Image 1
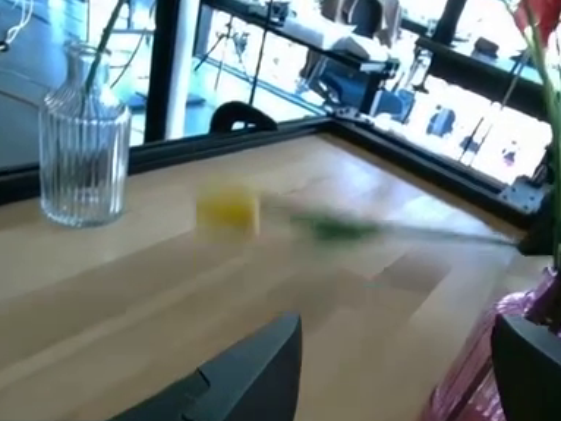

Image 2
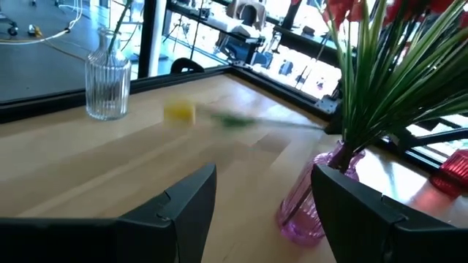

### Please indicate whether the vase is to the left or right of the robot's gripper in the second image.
left

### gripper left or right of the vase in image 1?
right

